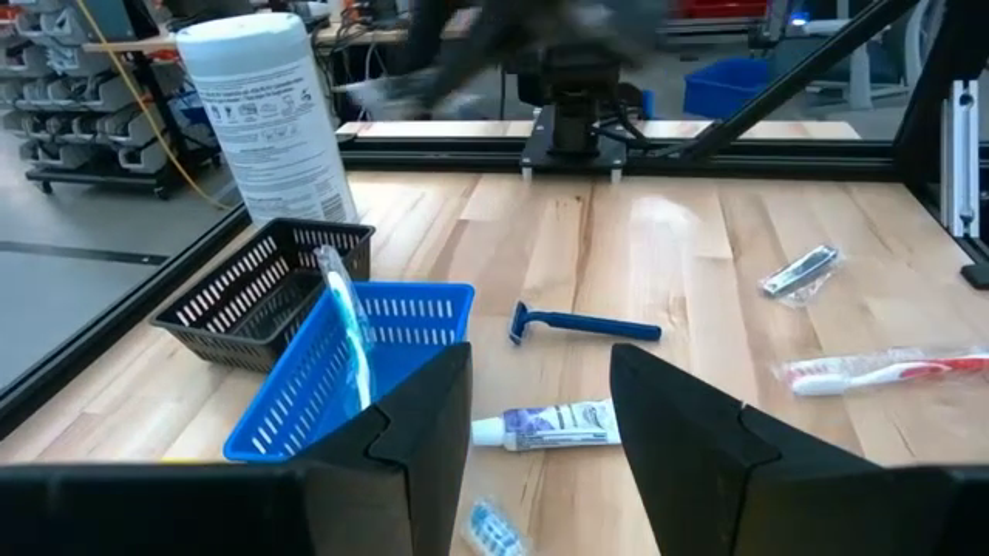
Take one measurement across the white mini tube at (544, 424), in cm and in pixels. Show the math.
Real size ≈ 2.3 cm
Edge pixels: (544, 408), (546, 446)
Size in the image = √((546 - 544)² + (446 - 408)²) = 38 px
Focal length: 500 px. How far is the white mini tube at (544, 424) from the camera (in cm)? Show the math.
Distance from the camera = focal length · real size / size in the image = 500 · 2.3 / 38 = 30.3 cm
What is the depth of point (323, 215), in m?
0.523
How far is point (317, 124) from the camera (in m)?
0.487
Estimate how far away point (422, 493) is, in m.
0.068
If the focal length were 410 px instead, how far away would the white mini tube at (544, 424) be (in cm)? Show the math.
Distance from the camera = focal length · real size / size in the image = 410 · 2.3 / 38 = 24.8 cm
